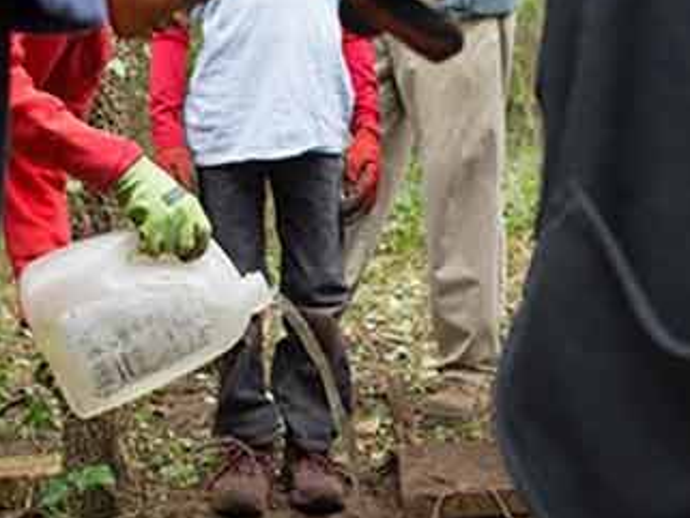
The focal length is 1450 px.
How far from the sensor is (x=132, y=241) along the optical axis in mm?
2295

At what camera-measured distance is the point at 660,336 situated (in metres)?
1.15

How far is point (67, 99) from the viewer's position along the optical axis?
7.92ft

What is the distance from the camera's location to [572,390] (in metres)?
1.21

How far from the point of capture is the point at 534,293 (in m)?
1.25

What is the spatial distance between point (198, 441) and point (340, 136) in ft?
2.76

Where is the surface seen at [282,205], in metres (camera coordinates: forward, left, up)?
(3.24, 0.14, 0.12)

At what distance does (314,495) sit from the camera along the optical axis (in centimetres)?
312

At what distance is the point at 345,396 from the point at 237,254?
0.43 metres

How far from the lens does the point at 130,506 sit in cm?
291

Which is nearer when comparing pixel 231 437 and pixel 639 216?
pixel 639 216

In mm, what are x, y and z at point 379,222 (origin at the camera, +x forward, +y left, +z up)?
(3867, -92, 98)

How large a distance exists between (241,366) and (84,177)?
40.4 inches

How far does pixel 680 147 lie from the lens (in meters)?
1.14

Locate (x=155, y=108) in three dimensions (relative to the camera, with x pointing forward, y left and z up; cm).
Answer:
(327, 43, 34)

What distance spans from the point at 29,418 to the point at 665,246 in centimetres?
224

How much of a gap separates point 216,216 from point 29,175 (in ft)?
2.61

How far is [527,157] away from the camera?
726cm

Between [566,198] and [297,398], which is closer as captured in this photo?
[566,198]

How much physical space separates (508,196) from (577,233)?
200 inches
